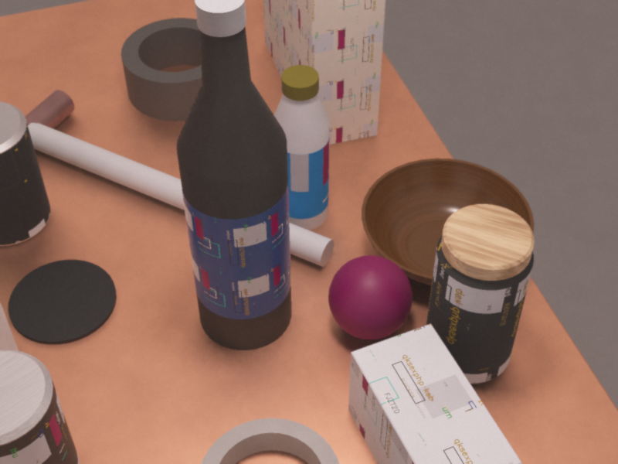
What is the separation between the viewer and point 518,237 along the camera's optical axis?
669 mm

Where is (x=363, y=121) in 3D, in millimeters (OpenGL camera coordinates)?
(53, 107, -933)

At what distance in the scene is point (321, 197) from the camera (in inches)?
33.20

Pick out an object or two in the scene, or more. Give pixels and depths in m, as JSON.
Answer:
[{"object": "bottle", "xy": [235, 191], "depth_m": 0.644}, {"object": "jar", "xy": [480, 287], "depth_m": 0.662}]

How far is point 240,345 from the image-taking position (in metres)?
0.767

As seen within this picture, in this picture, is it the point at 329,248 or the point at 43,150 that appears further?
the point at 43,150

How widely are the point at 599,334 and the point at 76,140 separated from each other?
1.100 m

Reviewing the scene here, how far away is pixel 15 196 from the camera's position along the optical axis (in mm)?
813

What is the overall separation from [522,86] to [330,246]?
57.69 inches

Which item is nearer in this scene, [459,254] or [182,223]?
[459,254]

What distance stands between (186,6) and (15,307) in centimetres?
45.8

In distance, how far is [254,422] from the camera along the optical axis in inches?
27.47

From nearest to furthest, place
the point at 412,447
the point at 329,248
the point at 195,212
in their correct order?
the point at 412,447, the point at 195,212, the point at 329,248

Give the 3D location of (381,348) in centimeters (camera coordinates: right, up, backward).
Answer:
(5.1, -8.2, -68.1)

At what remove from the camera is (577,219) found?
74.23 inches

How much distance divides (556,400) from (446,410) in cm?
13.5

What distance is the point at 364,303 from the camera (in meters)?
0.734

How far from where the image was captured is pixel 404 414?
0.643 meters
